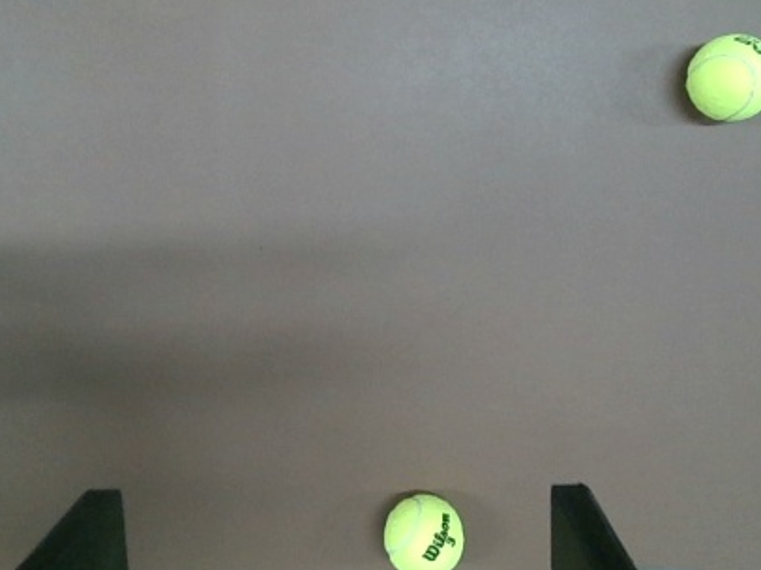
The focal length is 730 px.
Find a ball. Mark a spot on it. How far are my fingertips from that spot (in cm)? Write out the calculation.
Where the fingertips would meet: pixel (338, 497), depth ≈ 16.4 cm
Ball: pixel (733, 72), depth ≈ 54.7 cm
Forward = object depth - fingertip depth = 54.7 - 16.4 = 38.3 cm
Right of the fingertips ≈ 27.4 cm
Down from the fingertips ≈ -18.2 cm
Total distance = sqrt(forward^2 + right^2 + down^2) = sqrt(38.3^2 + 27.4^2 + (-18.2)^2) = 50.5 cm
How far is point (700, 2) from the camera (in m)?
0.59
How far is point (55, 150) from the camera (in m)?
0.60
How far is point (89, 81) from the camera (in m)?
0.59
